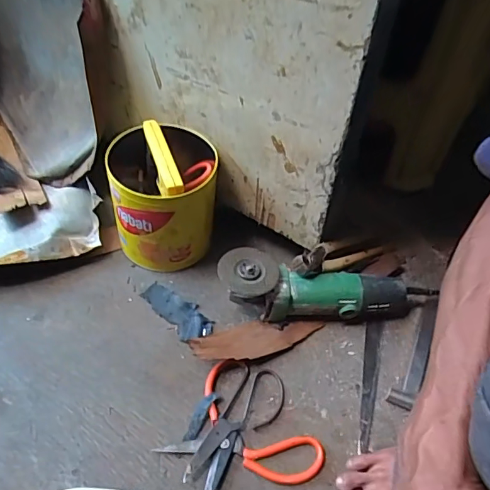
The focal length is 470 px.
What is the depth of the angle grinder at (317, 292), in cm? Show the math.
Edges: (223, 255), (435, 297)
Actual size ≈ 31.0 cm
Apparent size = √((435 − 223)² + (297 − 255)²) = 216 px
Distance = focal length × actual size ÷ apparent size = 470 × 31.0 ÷ 216 = 67.5 cm
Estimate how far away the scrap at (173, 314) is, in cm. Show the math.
Edges: (152, 283), (202, 337)
Actual size ≈ 10.7 cm
Apparent size = √((202 − 152)² + (337 − 283)²) = 74 px
Distance = focal length × actual size ÷ apparent size = 470 × 10.7 ÷ 74 = 68.0 cm
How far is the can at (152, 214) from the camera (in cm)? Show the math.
Edges: (161, 124), (161, 272)
Actual size ≈ 22.2 cm
Apparent size = 272 − 124 = 148 px
Distance = focal length × actual size ÷ apparent size = 470 × 22.2 ÷ 148 = 70.5 cm
